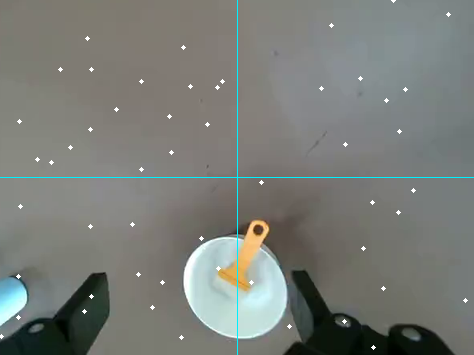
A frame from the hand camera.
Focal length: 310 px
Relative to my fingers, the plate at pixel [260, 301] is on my right.
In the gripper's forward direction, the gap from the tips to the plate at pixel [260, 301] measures 20 centimetres.
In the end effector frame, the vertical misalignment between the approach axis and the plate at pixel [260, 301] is 13 centimetres down.
